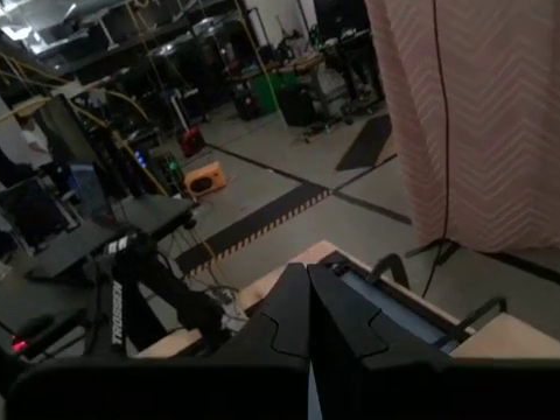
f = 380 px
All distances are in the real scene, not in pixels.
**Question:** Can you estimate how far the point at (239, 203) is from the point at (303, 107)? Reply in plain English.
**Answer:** Between the point at (303, 107) and the point at (239, 203), the distance is 180 cm.

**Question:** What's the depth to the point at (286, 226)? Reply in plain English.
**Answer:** In this image, the depth of the point at (286, 226) is roughly 293 cm.

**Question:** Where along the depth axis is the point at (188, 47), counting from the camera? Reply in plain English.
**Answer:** The point at (188, 47) lies at roughly 545 cm from the camera.

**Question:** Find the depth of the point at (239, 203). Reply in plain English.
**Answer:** In this image, the depth of the point at (239, 203) is roughly 361 cm.

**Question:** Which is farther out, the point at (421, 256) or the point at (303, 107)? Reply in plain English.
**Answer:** Of the point at (421, 256) and the point at (303, 107), the more distant from the viewpoint is the point at (303, 107).

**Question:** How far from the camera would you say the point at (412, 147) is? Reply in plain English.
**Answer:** The distance from the camera to the point at (412, 147) is 189 cm.

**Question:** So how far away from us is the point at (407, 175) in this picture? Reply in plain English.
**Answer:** The camera sees the point at (407, 175) at a depth of 198 cm.

